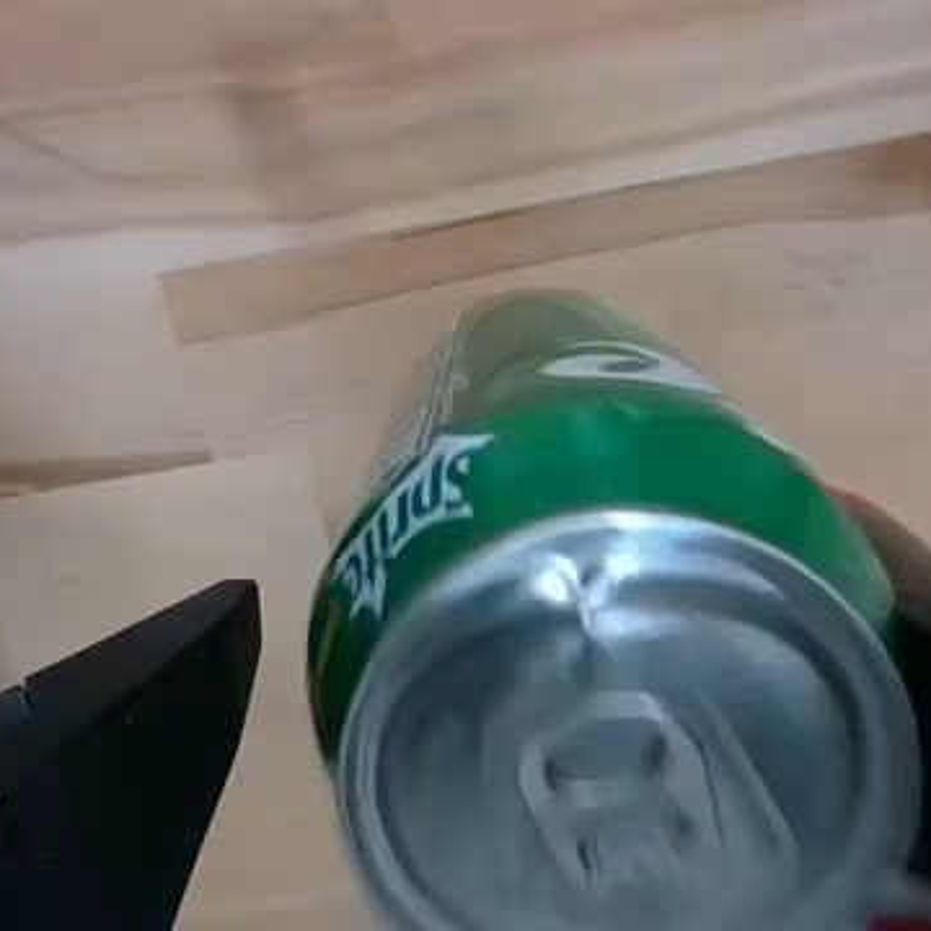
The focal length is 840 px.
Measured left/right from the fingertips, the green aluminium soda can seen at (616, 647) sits 2 millimetres to the right.
